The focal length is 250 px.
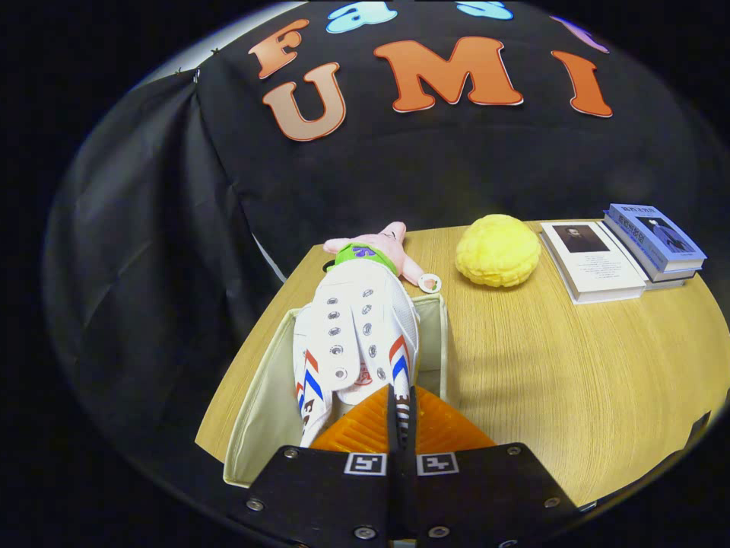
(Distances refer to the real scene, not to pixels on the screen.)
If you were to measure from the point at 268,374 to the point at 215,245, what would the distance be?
2.724 feet

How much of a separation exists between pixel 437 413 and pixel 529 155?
0.72m

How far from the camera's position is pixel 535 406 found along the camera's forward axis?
0.665 feet

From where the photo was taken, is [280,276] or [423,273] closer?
[423,273]

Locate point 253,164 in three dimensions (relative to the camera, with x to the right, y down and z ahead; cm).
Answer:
(-44.1, -47.4, 80.3)

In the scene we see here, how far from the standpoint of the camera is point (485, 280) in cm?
37.1

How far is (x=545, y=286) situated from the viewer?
1.174 ft

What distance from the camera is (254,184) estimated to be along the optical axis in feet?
2.82

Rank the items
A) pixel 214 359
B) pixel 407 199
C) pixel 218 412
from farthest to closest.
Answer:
pixel 214 359, pixel 407 199, pixel 218 412

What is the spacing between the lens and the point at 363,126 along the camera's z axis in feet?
2.00

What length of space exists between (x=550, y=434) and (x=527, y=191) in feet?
2.24

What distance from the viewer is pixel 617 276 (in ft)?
0.86

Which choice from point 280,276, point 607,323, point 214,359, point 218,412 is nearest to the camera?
point 607,323

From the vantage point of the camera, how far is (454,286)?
1.442 feet

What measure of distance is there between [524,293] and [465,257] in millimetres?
128

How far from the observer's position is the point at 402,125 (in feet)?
1.88

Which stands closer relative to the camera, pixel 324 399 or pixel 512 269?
pixel 324 399

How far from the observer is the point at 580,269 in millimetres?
315

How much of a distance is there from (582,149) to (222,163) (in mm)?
1237

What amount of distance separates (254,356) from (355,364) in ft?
1.39

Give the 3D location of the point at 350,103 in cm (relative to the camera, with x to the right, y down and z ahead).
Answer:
(-6.7, -56.9, 56.4)

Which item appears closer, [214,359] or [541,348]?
[541,348]

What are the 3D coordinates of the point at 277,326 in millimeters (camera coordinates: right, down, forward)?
(-202, 131, 531)
